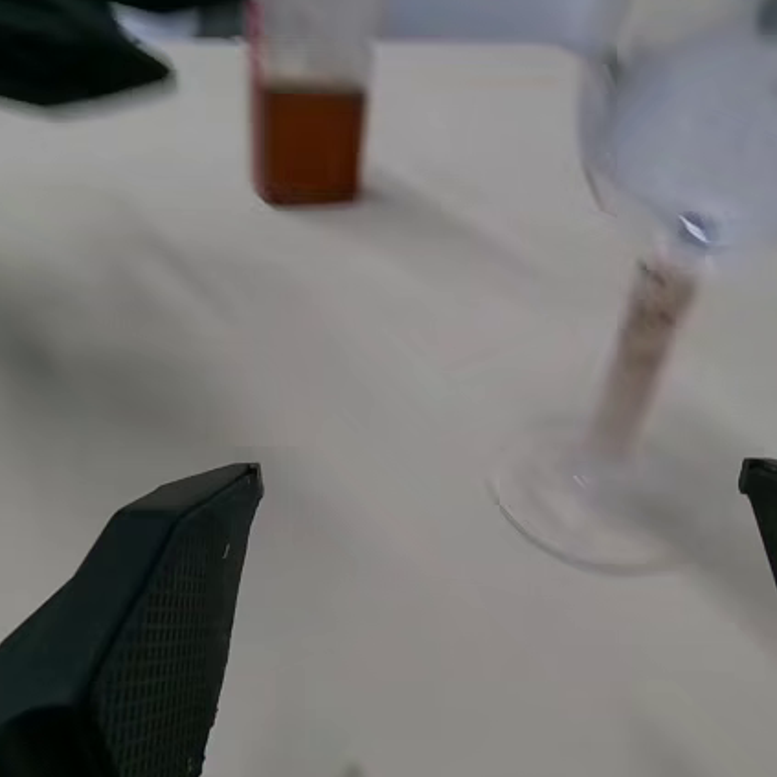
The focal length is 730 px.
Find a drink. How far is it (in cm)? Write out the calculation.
Position in the image: (307, 123)
Opposite edges: (309, 83), (309, 202)
Size in the image = 202 - 83 = 119 px
Real size ≈ 6.0 cm
Distance = focal length × real size / size in the image = 730 × 6.0 / 119 = 36.8 cm
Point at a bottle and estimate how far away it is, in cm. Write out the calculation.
Position in the image: (313, 22)
Opposite edges: (252, 90), (368, 90)
Size in the image = 368 - 252 = 116 px
Real size ≈ 5.9 cm
Distance = focal length × real size / size in the image = 730 × 5.9 / 116 = 37.1 cm
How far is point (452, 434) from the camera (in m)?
0.250
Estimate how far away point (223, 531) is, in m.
0.086
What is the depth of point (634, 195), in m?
0.167
